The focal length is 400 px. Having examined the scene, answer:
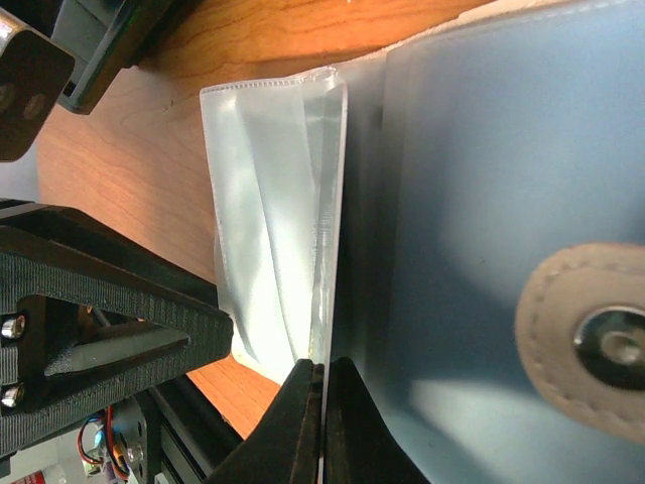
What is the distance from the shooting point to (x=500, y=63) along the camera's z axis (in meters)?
0.072

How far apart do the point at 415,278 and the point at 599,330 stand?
0.038 meters

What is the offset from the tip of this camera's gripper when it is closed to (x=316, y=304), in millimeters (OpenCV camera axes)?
(-3, -14, 20)

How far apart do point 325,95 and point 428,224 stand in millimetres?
42

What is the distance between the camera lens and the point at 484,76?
0.243 ft

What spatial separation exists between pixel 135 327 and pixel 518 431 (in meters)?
0.140

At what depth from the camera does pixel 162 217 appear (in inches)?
8.27

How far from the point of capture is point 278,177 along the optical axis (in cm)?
12.2

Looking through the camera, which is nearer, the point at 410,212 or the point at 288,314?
the point at 410,212

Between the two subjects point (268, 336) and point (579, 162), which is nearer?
point (579, 162)

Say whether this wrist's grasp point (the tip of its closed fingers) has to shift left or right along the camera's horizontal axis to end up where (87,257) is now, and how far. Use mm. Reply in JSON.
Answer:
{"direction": "left", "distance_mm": 74}

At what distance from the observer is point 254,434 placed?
0.060m

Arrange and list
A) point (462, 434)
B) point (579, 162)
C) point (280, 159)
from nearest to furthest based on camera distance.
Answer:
1. point (579, 162)
2. point (462, 434)
3. point (280, 159)

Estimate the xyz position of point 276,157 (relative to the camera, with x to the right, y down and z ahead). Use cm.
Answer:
(-1.4, -2.5, 12.0)

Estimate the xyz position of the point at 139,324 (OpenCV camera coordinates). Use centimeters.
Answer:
(-7.5, 3.4, 16.1)

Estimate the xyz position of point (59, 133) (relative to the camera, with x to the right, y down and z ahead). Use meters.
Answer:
(-0.236, -0.096, 0.352)

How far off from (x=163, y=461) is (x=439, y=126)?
0.279 meters

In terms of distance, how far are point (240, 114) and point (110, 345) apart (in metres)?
0.103

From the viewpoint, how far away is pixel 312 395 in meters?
0.078

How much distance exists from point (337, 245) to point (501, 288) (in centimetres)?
4.2

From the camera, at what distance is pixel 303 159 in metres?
0.111

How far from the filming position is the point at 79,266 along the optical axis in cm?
11.5

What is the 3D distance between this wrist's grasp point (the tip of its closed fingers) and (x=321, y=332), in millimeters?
19

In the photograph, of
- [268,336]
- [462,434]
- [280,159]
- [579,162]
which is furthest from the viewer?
[268,336]

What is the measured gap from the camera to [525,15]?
69 millimetres

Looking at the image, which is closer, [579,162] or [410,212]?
[579,162]

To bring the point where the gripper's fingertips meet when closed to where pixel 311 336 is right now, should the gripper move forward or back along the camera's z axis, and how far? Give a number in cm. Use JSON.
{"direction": "forward", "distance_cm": 2.3}
